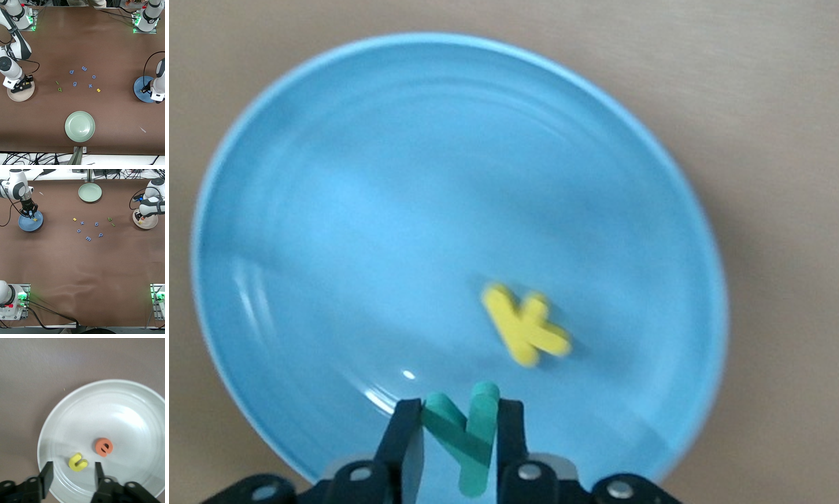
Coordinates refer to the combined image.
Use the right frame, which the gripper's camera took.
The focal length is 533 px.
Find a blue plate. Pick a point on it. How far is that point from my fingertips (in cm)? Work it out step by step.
Where the fingertips would meet: at (457, 431), depth ≈ 16.4 cm
Blue plate: at (351, 239), depth ≈ 20.8 cm
Ahead = object depth − fingertip depth = 20.8 − 16.4 = 4.4 cm
Right of the fingertips ≈ -4.4 cm
Down from the fingertips ≈ -5.8 cm
Distance = √(ahead² + right² + down²) = √(4.4² + (-4.4)² + (-5.8)²) = 8.5 cm
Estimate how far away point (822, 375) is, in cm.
19.9
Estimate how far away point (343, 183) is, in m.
0.201
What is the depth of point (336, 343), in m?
0.222
